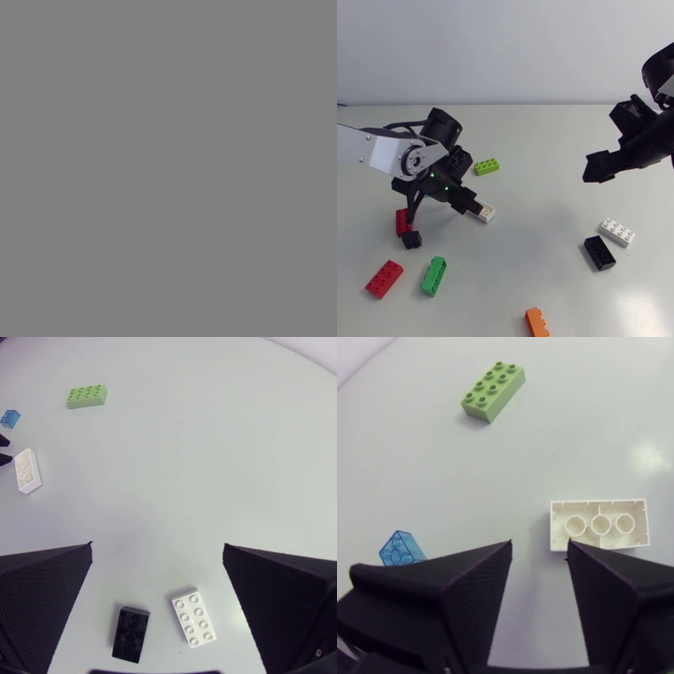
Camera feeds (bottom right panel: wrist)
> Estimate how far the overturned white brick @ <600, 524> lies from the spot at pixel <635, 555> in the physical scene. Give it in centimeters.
~4.2 cm
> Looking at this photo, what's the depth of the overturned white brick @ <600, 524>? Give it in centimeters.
~12.0 cm
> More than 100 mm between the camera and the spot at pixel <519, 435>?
yes
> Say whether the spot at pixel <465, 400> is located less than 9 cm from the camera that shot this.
no
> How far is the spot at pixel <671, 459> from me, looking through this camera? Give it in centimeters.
~13.5 cm
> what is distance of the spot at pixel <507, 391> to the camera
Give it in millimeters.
~176 mm
